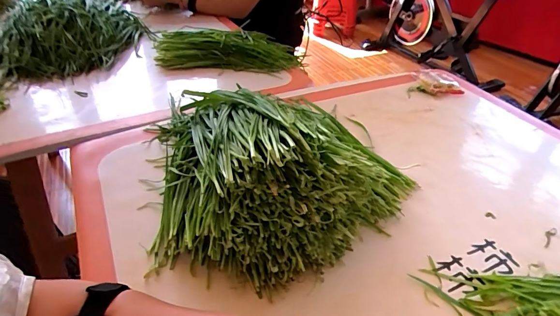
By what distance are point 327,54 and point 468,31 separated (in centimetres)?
90.9

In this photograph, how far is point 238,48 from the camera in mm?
806

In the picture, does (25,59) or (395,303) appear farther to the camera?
(25,59)

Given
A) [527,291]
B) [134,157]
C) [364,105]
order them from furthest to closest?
[364,105] → [134,157] → [527,291]

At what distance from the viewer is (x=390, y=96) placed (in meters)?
0.72

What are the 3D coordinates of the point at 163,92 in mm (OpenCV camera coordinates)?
(-272, -152, 835)

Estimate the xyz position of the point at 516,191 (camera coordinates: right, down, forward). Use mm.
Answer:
(342, 48, 517)

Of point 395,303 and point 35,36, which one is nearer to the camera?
point 395,303

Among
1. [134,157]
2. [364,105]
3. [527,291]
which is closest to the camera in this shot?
[527,291]

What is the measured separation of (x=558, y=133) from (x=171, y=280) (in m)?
0.69

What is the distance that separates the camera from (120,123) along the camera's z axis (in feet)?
1.96

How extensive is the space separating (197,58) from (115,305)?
58.4 centimetres

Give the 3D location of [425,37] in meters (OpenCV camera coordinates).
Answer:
(1.025, -0.844, 2.518)

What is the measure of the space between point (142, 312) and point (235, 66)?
605 millimetres

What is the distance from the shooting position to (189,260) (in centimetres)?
40.0

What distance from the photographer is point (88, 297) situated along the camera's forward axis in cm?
29.9

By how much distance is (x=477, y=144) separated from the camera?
1.966 feet

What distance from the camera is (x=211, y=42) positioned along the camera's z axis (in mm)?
791

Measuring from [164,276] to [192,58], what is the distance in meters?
0.51

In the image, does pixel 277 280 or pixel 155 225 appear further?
pixel 155 225

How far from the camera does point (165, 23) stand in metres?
1.03

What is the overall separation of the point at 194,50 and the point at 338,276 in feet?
1.91

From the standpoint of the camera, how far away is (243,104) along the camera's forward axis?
44.2 cm
